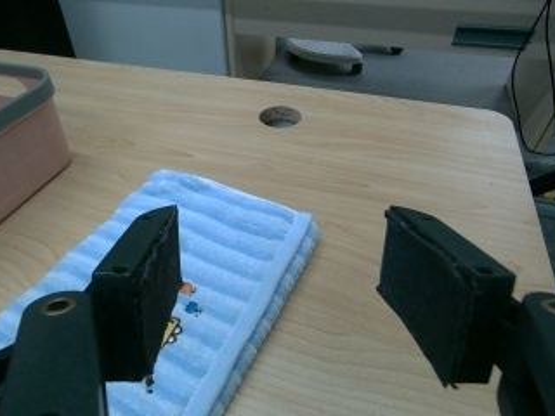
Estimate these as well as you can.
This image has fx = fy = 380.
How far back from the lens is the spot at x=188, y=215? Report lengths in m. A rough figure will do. The camera is 0.29 m from the spot at x=188, y=215.
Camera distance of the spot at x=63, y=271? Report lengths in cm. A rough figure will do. Maybe 25 cm.
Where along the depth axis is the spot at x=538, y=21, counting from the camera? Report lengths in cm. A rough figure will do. Approximately 114 cm.
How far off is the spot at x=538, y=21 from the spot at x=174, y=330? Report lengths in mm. Around 1362 mm.
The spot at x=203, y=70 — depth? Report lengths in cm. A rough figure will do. Estimated at 153 cm.
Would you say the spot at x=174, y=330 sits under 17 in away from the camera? yes
